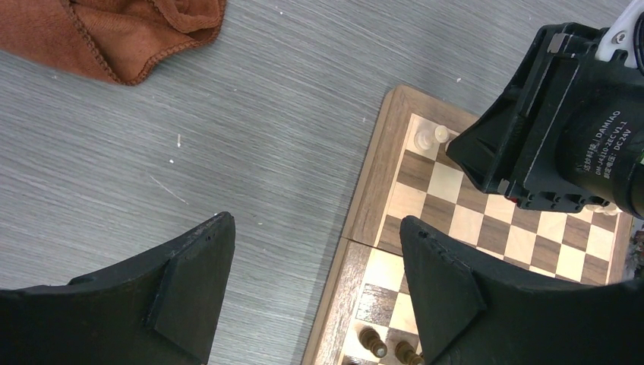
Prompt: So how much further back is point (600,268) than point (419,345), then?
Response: From the camera, point (600,268) is more distant than point (419,345) by 4.9 cm.

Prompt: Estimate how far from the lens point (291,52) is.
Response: The distance between the lens and point (291,52) is 29.3 cm.

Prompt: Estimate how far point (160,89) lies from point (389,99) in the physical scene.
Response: Going straight from point (389,99) to point (160,89) covers 19.3 cm.

